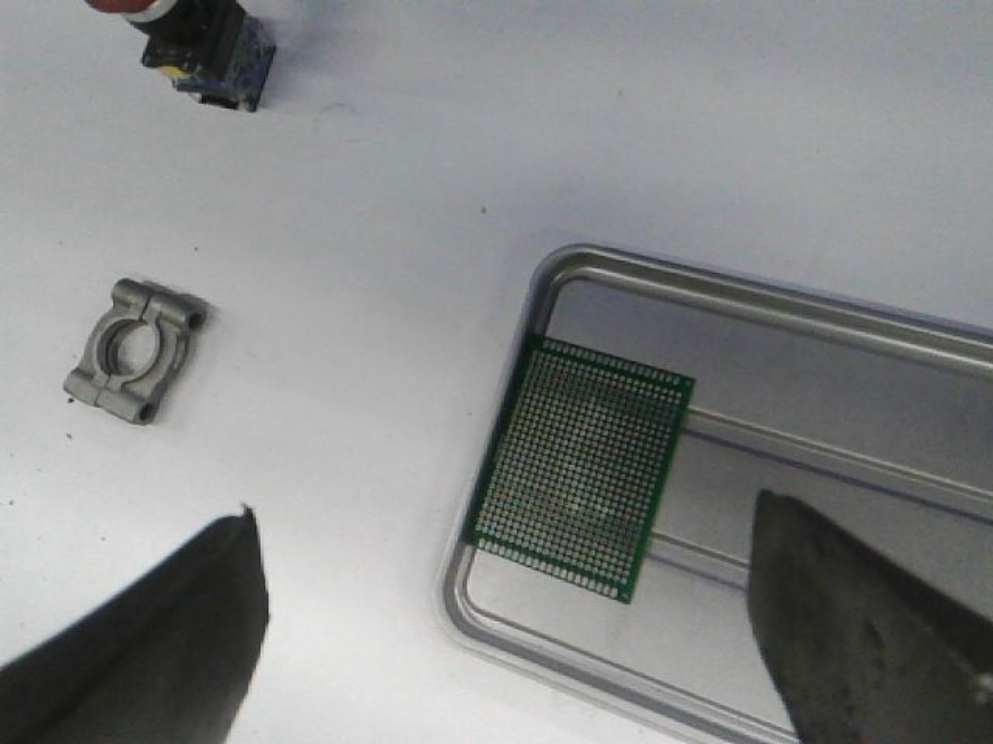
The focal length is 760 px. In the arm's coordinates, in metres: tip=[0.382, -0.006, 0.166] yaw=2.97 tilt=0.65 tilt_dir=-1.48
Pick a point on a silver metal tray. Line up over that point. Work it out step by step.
Silver metal tray: pixel (846, 406)
Spot straight below the gripper: (598, 560)
Offset right in the picture ≈ 0.085 m
Offset up in the picture ≈ 0.048 m
Picture right, in the arm's axes = (cos(yaw), sin(yaw)) = (cos(2.97), sin(2.97)) = (-0.985, 0.171)
Picture up, in the arm's axes = (-sin(yaw), cos(yaw)) = (-0.171, -0.985)
Move = offset right * picture right + offset up * picture up = 0.085 * (-0.985, 0.171) + 0.048 * (-0.171, -0.985) = (-0.092, -0.033) m
Goal = tip + move = (0.382, -0.006) + (-0.092, -0.033) = (0.290, -0.039) m
Length of the move = sqrt((-0.092)^2 + (-0.033)^2) = 0.098 m
Lined up to begin with (within 0.02 m)? 0.098 >= 0.02, so no
